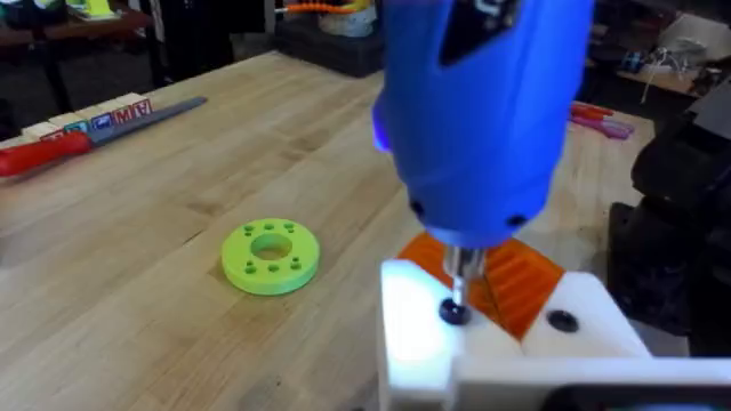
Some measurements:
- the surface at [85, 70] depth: 274.6 cm
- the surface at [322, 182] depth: 51.6 cm
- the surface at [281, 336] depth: 33.0 cm
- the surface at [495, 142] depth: 7.8 cm
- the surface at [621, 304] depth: 38.9 cm
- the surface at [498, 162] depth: 8.0 cm
